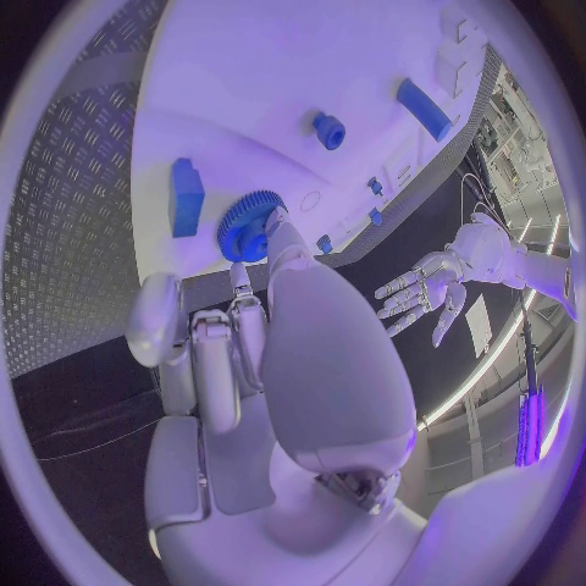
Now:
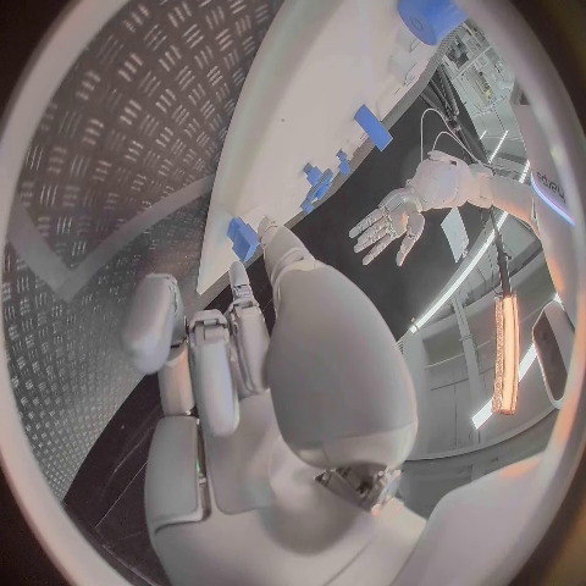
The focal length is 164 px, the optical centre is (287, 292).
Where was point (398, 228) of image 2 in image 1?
[433, 300]
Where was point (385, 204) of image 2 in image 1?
[420, 266]
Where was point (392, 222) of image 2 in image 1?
[427, 291]
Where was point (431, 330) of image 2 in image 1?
[438, 429]
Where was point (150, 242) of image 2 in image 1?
moved
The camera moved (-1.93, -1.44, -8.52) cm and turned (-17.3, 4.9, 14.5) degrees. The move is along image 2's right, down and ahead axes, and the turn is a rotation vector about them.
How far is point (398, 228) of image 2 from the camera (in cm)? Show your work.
In image 1: (433, 300)
Lens distortion: too large to triangulate
Estimated depth ≈ 34.4 cm
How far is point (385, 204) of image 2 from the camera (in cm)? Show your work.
In image 1: (420, 266)
Lens distortion: too large to triangulate
Estimated depth ≈ 33.6 cm
